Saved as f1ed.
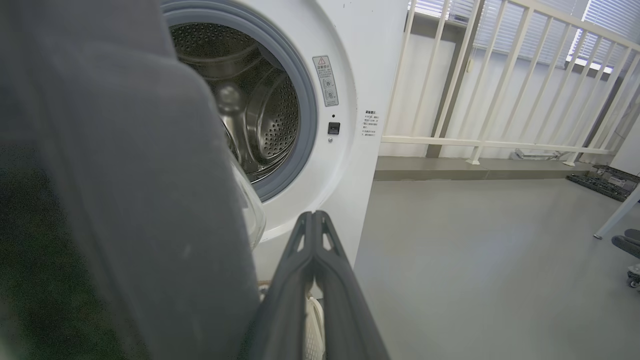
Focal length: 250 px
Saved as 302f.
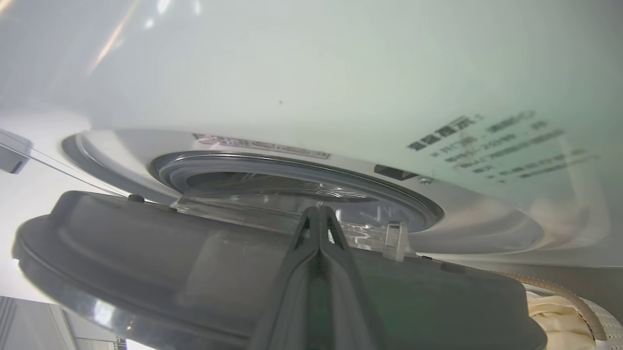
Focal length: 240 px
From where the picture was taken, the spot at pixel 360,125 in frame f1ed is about 44.2 cm away.
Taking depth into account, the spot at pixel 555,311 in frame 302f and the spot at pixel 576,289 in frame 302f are 10.7 cm apart.
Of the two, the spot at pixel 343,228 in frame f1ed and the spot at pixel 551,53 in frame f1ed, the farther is the spot at pixel 551,53 in frame f1ed.
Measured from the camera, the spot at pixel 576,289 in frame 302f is 27.9 cm away.
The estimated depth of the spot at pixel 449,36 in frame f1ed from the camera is 130.1 cm.
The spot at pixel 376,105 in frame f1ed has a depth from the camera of 43.3 cm.
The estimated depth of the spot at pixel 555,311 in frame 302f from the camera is 34.7 cm.
